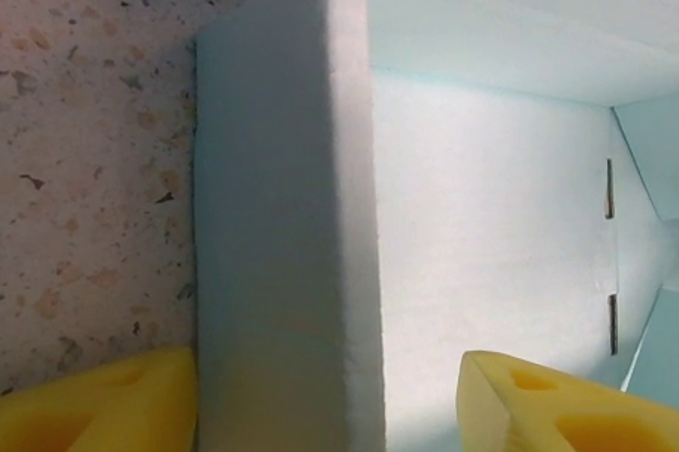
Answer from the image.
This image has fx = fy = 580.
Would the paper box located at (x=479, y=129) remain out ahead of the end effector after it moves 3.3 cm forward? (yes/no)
Yes.
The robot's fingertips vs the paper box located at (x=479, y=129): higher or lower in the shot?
Lower.
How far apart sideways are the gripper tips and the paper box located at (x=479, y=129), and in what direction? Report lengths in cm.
Right 3.9 cm.
